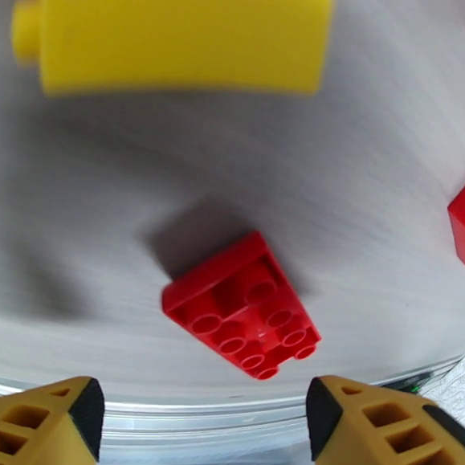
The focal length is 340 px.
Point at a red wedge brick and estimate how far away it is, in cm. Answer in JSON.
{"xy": [239, 318], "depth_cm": 9.8}
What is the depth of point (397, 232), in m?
0.123
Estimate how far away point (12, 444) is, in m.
0.058
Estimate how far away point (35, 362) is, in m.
0.112
